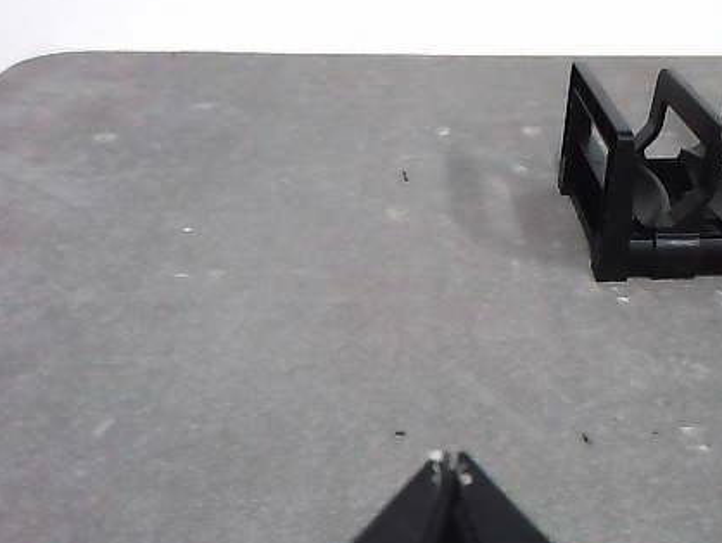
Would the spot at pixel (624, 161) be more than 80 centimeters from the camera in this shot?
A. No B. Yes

A

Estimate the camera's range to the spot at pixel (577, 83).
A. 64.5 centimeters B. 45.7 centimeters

B

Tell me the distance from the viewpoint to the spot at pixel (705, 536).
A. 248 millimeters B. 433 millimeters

A

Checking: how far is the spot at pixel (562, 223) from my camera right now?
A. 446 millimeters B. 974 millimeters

A

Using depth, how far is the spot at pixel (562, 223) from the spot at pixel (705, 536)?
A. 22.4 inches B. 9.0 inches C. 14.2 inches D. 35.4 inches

B

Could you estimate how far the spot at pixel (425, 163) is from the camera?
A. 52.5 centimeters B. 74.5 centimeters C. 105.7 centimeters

A

